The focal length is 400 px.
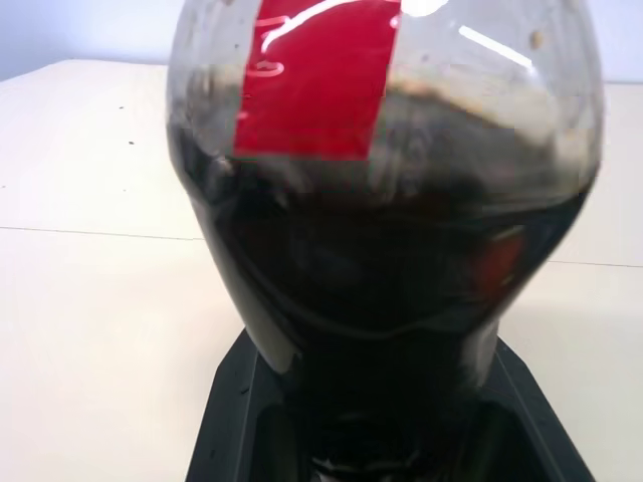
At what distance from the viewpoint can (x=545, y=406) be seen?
63 millimetres

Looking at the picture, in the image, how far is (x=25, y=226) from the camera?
0.657ft

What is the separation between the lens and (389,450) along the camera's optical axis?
0.063m

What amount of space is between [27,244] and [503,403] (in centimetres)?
21.4

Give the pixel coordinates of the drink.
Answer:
(382, 272)

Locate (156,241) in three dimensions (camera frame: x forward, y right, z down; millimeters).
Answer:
(194, -82, -1)

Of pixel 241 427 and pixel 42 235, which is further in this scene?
pixel 42 235

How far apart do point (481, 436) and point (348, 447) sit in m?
0.022

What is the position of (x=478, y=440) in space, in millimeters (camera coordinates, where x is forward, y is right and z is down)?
(65, 26, 33)

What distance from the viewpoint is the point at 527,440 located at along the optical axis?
2.29 inches

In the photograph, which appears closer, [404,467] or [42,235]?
[404,467]

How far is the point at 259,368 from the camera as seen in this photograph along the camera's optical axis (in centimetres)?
6.8

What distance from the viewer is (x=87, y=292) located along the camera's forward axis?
0.163m

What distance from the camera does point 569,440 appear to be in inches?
2.31

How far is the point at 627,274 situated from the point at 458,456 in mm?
169

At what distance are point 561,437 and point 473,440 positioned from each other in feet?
0.043

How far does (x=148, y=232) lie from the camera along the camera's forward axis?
7.85 inches
